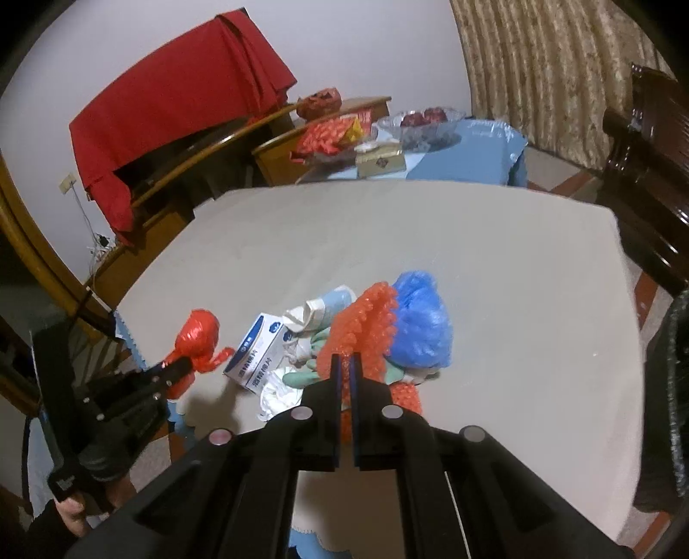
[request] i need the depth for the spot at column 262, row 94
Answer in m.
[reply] Around 0.947 m
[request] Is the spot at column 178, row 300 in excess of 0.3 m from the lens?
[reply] Yes
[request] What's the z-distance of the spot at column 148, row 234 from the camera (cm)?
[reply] Around 108.7 cm
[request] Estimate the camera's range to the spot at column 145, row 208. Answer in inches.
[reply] Around 41.2 in
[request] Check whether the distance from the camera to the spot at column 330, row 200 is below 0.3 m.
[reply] No
